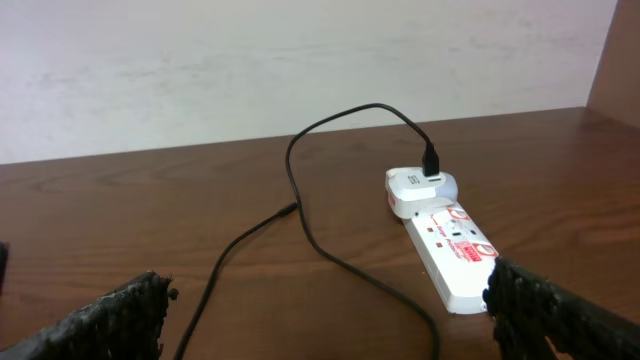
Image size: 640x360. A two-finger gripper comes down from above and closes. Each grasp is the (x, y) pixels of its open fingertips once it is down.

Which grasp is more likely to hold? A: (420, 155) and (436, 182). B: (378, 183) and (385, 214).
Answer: A

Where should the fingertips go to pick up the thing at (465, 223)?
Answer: [[405, 239], [478, 221]]

